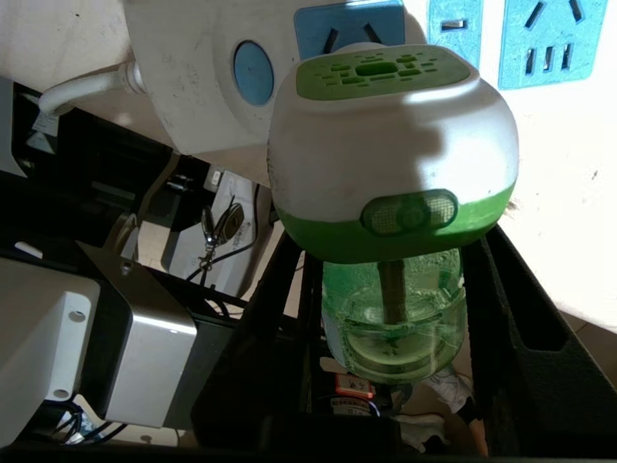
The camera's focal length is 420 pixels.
Prompt: Guess the length of the blue button at 251,63. Use cm. Answer in a sentence.
Response: Lengthwise, the blue button at 251,63 comes in at around 2.4 centimetres.

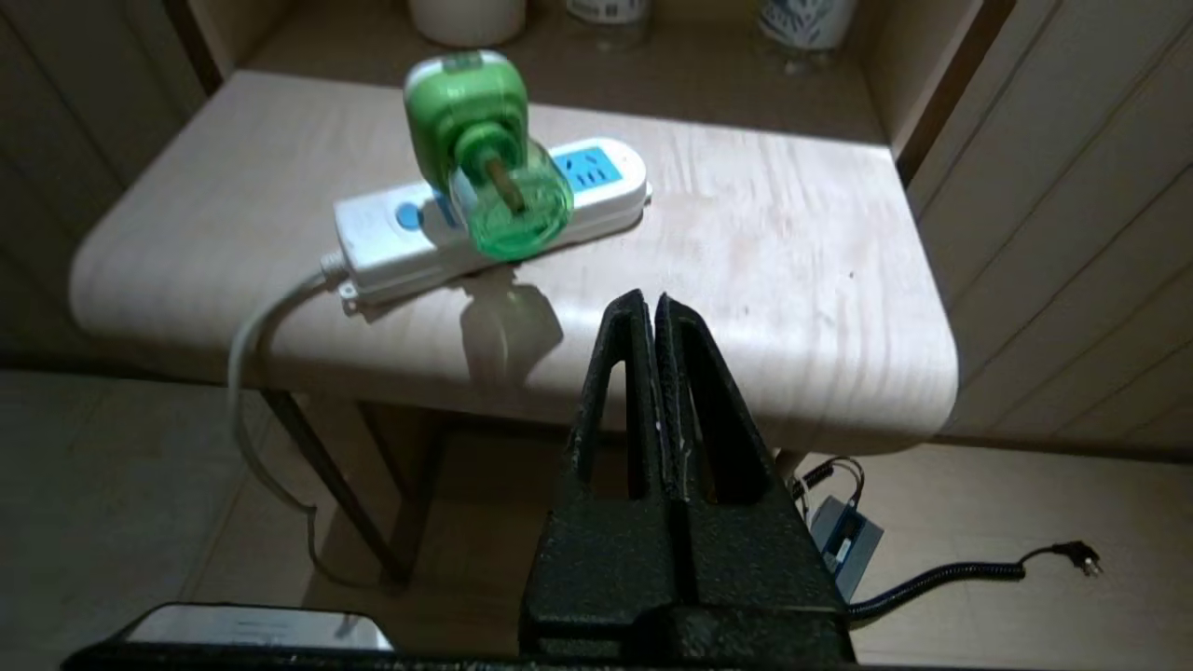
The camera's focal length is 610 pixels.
Prompt: Guess the length of the translucent green bottle. Use cm. Answer in a sentence.
Response: Lengthwise, the translucent green bottle comes in at around 8.8 centimetres.

